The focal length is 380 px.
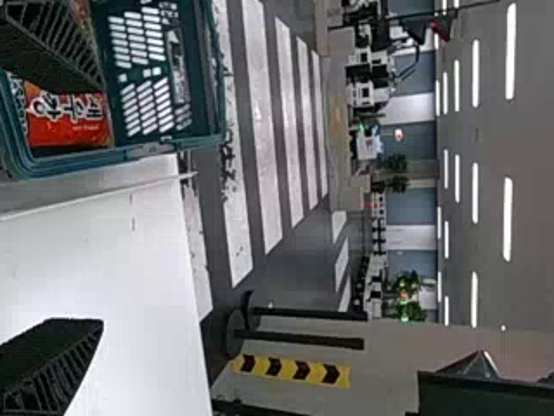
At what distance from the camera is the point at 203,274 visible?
7.371 ft

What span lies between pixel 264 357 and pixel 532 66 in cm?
466.7

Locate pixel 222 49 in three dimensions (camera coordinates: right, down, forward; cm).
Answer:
(-38.4, -110.6, 258.4)

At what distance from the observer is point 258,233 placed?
320.7cm

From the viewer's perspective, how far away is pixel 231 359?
2567mm

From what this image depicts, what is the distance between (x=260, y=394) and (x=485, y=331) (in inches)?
65.61

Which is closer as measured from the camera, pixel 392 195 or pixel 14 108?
pixel 14 108

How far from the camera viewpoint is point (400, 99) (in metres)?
13.842

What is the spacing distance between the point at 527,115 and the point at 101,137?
5.693 metres

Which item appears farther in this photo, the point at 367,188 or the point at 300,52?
the point at 367,188

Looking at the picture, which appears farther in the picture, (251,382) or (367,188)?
(367,188)

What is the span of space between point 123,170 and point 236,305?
7.677ft

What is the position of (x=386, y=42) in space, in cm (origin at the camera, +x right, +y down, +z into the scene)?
(265.2, -403.0, 930.8)

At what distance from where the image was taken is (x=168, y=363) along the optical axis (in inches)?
23.57

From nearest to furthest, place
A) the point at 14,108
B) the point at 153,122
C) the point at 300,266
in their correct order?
the point at 14,108
the point at 153,122
the point at 300,266

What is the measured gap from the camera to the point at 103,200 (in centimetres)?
47.1

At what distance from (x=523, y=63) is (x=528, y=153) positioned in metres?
1.175

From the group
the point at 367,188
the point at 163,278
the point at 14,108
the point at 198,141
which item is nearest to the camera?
the point at 14,108

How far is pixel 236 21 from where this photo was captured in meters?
2.846

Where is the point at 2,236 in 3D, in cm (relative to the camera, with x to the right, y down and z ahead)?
(-26.5, 2.8, 34.1)

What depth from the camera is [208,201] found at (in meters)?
2.343

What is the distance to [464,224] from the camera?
9168 mm

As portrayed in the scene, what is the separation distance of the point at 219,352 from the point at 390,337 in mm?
1249
